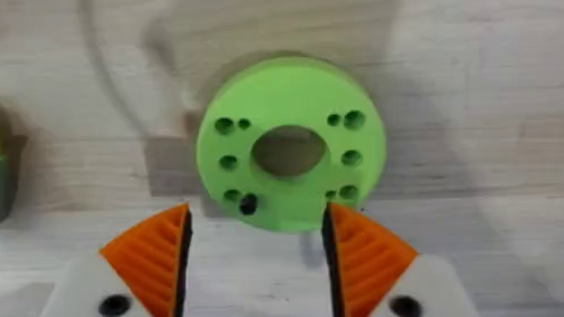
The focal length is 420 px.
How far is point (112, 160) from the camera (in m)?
0.226
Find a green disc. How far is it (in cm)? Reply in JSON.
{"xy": [293, 90], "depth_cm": 17.9}
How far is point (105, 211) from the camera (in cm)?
24.6
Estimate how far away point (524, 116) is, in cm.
20.1
